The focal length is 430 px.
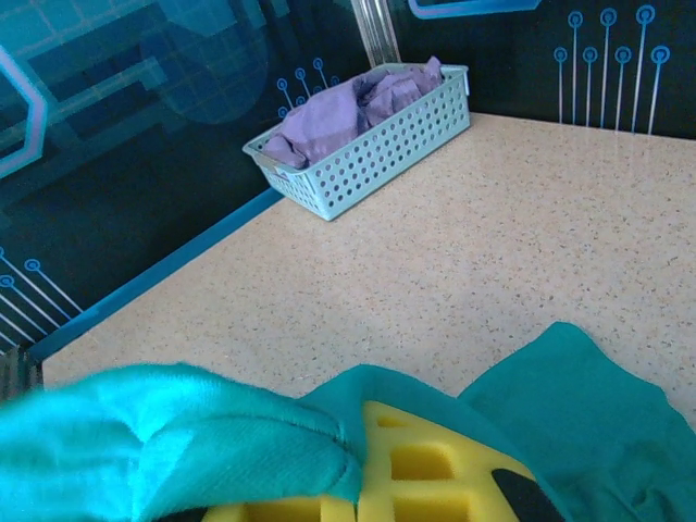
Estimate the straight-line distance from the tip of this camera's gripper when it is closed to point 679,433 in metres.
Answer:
0.259

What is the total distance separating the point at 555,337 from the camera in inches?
12.79

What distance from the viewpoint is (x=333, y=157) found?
0.520m

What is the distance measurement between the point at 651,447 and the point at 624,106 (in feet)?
1.321

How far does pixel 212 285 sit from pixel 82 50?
13.07 inches

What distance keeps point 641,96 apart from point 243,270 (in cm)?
50.8

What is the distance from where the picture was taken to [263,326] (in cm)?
45.6

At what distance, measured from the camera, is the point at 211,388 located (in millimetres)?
63

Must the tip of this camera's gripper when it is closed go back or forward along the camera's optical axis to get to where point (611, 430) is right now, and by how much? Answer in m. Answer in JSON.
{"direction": "forward", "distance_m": 0.171}

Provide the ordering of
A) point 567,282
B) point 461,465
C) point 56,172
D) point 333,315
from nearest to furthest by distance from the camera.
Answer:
point 461,465, point 567,282, point 333,315, point 56,172

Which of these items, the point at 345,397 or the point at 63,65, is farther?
the point at 63,65

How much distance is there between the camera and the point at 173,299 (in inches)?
21.81

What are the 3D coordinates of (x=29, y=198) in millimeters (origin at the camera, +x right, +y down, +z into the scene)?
(-415, -87, 546)

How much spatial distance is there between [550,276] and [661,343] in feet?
0.325

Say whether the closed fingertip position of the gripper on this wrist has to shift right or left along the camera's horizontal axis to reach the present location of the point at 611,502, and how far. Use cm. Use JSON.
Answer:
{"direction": "right", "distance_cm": 14.2}

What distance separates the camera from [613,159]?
467mm

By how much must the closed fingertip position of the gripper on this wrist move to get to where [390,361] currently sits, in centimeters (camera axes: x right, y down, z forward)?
(3.4, 4.8, 27.4)

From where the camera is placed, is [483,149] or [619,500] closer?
[619,500]

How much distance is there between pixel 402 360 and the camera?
1.193ft

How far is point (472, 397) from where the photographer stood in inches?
12.06

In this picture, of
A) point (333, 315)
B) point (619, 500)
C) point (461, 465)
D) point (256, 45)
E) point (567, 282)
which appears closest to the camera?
point (461, 465)

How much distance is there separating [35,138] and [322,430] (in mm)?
633

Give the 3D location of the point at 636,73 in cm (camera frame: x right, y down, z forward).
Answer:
(31.2, -20.9, 45.8)

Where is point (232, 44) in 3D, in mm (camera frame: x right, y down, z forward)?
(-171, -323, 616)

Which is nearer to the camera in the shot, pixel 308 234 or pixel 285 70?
pixel 308 234

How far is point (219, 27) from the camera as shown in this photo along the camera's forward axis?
598 millimetres

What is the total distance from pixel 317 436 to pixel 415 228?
0.445 meters
